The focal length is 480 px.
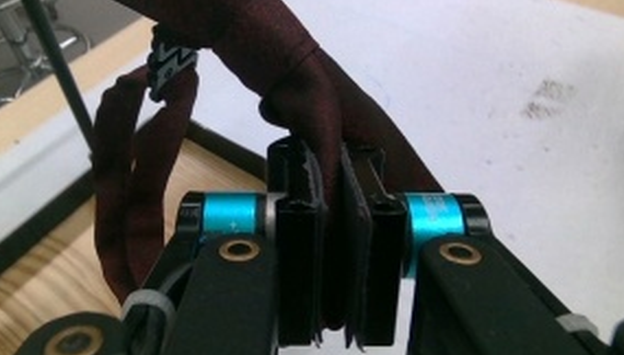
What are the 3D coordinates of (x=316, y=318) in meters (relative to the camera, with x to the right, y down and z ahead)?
(0.001, 0.025, 0.086)

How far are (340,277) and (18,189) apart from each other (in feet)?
0.939

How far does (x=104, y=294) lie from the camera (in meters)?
0.243

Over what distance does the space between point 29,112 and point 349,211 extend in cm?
37.0

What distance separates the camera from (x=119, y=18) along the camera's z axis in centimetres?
150.6

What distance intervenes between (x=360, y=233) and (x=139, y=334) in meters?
0.038

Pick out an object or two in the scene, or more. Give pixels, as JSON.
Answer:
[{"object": "dark red bow tie", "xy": [246, 9]}]

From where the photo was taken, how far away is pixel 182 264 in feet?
0.247

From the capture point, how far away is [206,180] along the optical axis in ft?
0.955

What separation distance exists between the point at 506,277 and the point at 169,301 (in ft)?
0.153

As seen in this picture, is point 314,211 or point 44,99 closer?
point 314,211

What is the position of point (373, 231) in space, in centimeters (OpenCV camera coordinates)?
(1.0, 0.9, 7.9)

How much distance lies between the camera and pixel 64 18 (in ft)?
4.928

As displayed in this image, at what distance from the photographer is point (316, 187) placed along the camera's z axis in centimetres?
8.5

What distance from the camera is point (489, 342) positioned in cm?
5.5

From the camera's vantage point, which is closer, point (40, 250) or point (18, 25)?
point (40, 250)

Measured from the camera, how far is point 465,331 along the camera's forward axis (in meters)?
0.058

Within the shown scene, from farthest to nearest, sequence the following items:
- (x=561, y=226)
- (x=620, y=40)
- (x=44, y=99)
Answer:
(x=620, y=40) > (x=44, y=99) > (x=561, y=226)
